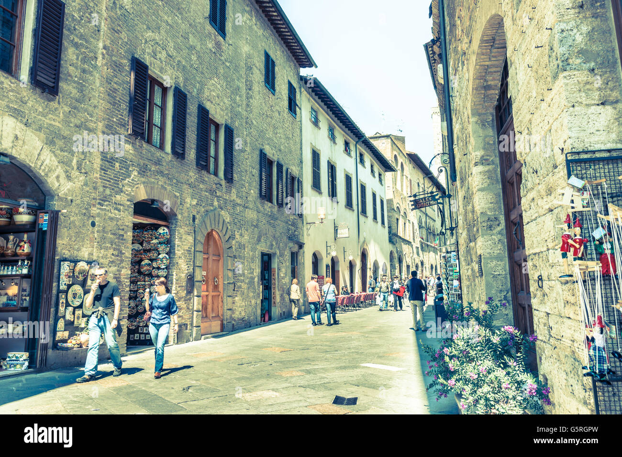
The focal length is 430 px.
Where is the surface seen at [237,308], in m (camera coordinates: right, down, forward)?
(-2.08, 2.27, 12.31)

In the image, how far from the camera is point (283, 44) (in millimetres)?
17172

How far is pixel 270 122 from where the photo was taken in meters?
15.2

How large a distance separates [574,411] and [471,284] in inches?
163

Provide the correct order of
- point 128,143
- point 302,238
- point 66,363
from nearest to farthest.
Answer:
point 66,363 < point 128,143 < point 302,238

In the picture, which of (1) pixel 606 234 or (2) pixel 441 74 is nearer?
(1) pixel 606 234

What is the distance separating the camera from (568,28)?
247 centimetres

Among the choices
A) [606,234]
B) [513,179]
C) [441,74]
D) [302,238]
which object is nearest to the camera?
[606,234]

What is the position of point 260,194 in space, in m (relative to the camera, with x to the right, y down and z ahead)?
(-1.64, -1.11, 14.07)

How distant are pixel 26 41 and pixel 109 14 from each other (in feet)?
6.35

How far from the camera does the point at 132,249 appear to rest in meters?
9.45

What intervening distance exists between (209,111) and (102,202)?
4.54 m

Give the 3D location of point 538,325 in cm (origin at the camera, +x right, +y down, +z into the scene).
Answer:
(166, 71, 316)

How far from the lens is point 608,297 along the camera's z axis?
2252 millimetres

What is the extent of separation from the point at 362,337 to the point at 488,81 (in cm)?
682

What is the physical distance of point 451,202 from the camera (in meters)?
13.0

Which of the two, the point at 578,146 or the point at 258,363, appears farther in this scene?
the point at 258,363

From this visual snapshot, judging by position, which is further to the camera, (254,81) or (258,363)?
(254,81)

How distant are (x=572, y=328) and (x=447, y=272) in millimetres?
13720

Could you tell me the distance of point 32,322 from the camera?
650 cm

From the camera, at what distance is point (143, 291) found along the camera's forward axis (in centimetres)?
932

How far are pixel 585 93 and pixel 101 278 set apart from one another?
6.40 meters

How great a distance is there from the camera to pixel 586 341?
90.9 inches
